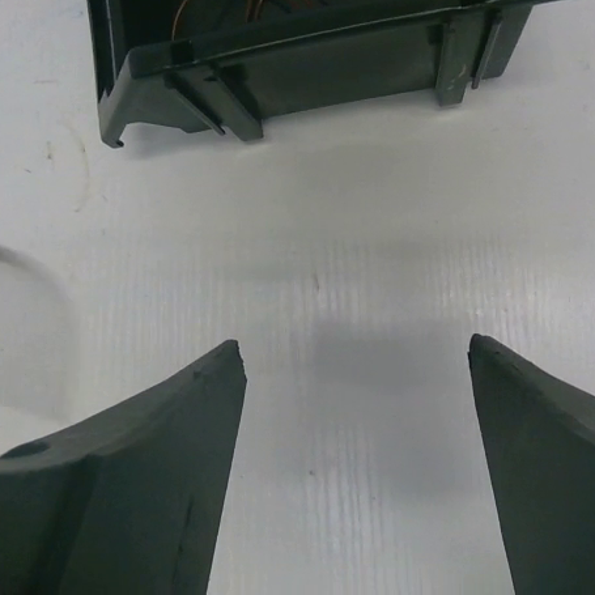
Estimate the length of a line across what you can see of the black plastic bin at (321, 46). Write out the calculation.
Real span ≈ 16.5 cm
Edge pixels: (94, 56), (509, 56)
Span in pixels = 509 - 94 = 415 px
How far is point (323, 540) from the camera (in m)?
0.221
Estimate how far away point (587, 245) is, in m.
0.218
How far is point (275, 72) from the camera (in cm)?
17.7
